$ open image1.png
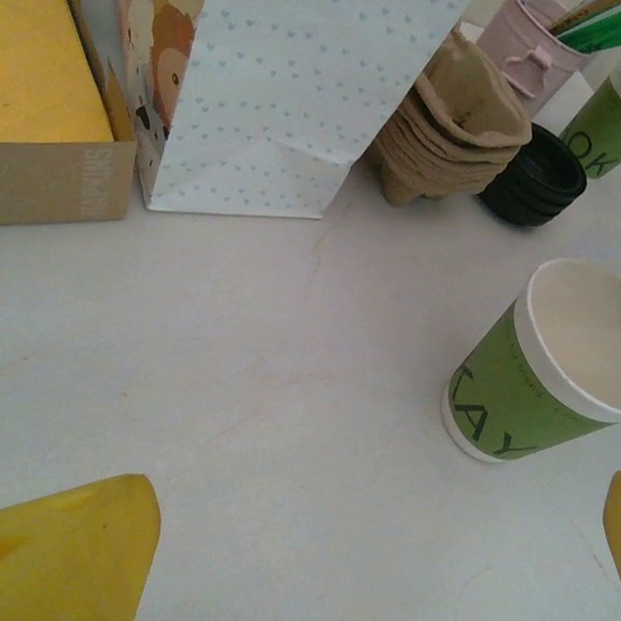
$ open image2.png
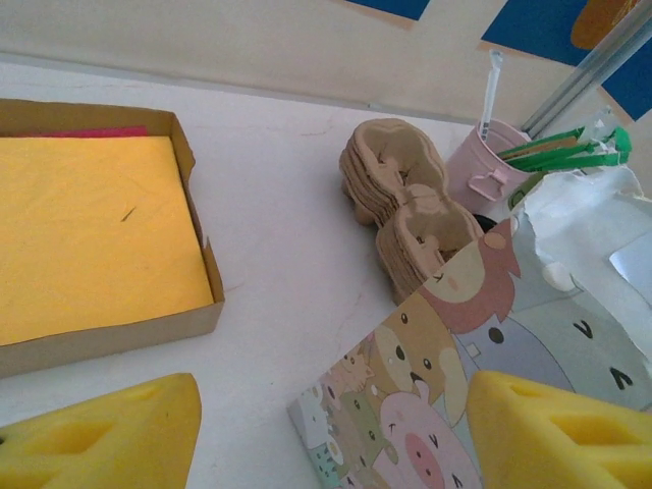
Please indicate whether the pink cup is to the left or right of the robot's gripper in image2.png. right
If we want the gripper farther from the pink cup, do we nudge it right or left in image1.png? left
